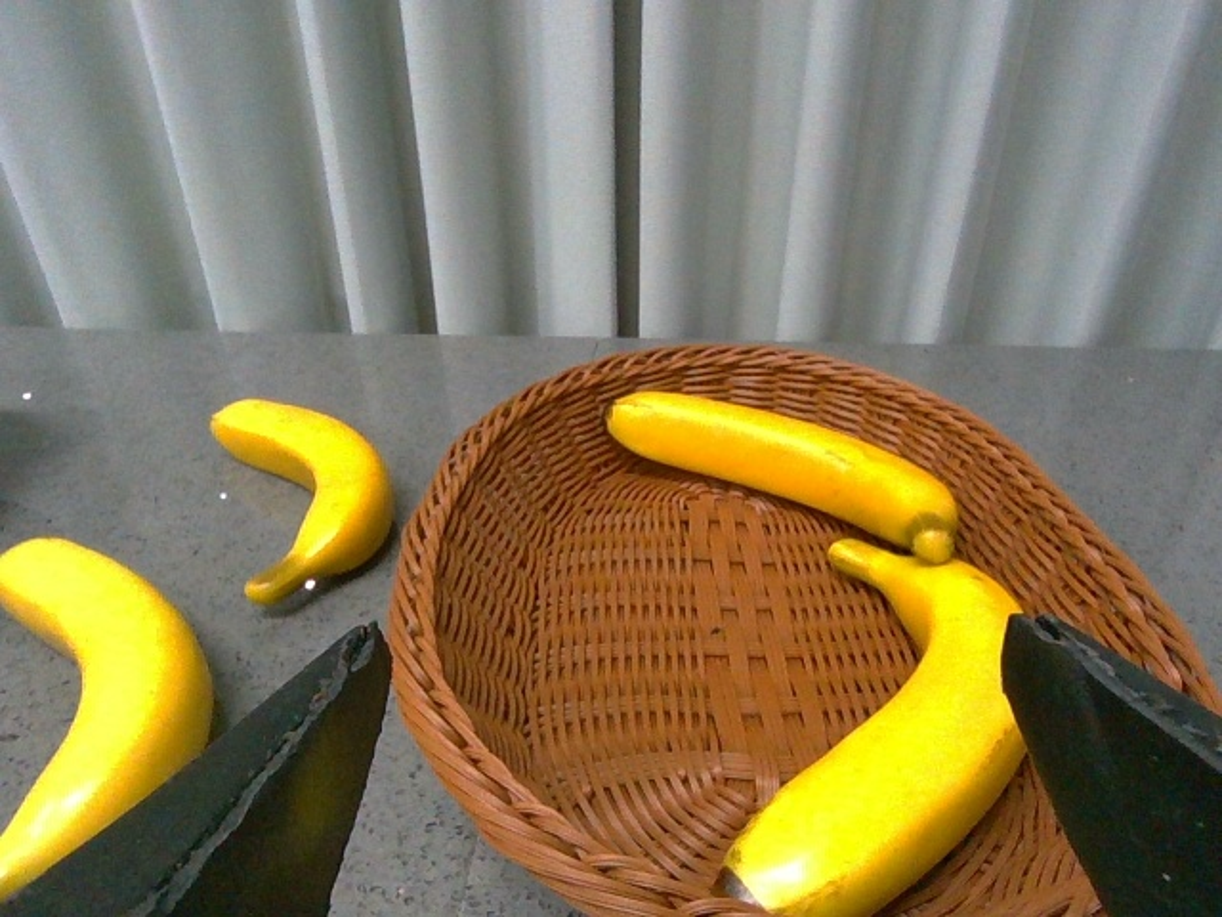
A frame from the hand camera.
- To reach the rough woven wicker basket at (x=631, y=640), which way would the yellow banana at (x=816, y=467) need to slide across the image, right or left?
- Left.
- From the rough woven wicker basket at (x=631, y=640), is the yellow banana at (x=816, y=467) down or up in the frame?
- Up.
- Is the yellow banana at (x=816, y=467) less than 0.9 in wide from edge to edge? True or false?
- False.
